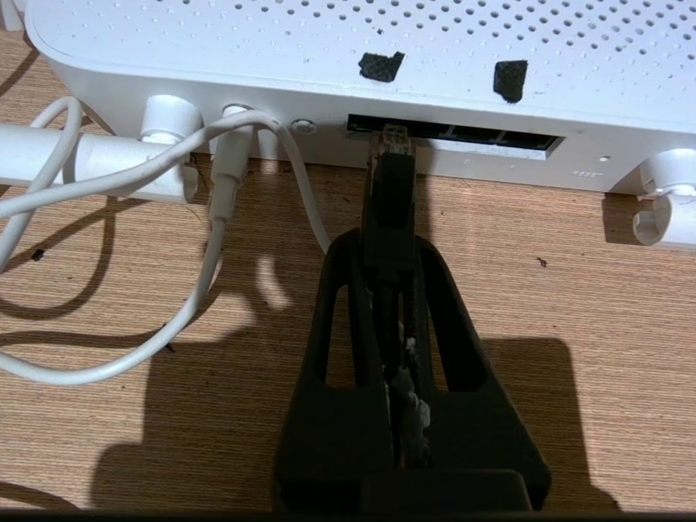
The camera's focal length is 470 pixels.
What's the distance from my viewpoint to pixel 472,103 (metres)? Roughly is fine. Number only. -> 0.11
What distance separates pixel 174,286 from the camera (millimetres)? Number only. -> 127
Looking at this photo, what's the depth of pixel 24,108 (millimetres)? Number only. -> 140
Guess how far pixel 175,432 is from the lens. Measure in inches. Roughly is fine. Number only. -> 5
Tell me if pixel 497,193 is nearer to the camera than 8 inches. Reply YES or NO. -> YES
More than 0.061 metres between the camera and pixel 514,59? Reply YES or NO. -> YES
